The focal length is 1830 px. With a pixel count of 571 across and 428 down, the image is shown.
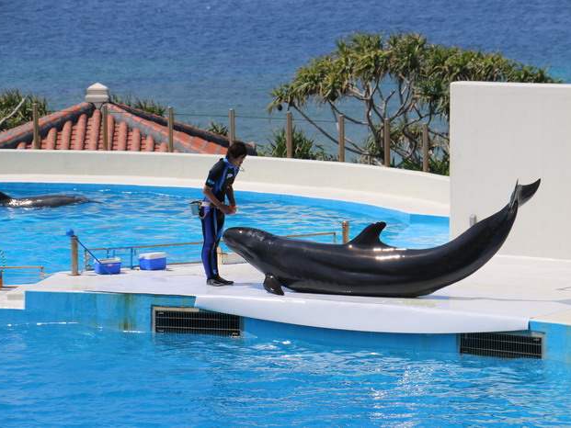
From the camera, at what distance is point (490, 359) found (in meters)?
13.9

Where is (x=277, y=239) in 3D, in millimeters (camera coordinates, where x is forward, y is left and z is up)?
(15314, 69, -212)

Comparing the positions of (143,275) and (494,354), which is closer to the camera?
(494,354)

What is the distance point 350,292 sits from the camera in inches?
584

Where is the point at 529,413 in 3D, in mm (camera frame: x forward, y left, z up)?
(12245, -1635, -1342)

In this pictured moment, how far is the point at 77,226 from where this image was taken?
1019 inches

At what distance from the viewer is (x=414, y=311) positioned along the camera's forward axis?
14.0 metres

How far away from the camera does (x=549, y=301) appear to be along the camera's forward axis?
14586 millimetres

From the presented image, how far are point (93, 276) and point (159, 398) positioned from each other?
3.67 meters

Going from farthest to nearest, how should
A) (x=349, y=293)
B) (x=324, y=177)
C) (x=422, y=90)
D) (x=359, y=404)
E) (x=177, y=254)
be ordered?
(x=422, y=90), (x=324, y=177), (x=177, y=254), (x=349, y=293), (x=359, y=404)

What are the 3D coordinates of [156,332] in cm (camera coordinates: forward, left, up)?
(1536, 108, -99)

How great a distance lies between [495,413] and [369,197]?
16.3m

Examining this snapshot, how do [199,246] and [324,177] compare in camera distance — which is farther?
[324,177]

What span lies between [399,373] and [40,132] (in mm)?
27232

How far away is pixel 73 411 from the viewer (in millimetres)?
12550

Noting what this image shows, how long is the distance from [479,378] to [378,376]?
0.75 metres

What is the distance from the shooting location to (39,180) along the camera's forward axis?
1281 inches

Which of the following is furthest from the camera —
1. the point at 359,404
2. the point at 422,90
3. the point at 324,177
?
the point at 422,90

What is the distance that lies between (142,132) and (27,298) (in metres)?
23.8

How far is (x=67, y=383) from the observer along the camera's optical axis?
44.4 feet

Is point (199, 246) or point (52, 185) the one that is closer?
point (199, 246)

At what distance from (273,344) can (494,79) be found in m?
24.0

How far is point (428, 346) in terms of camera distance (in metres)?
14.2
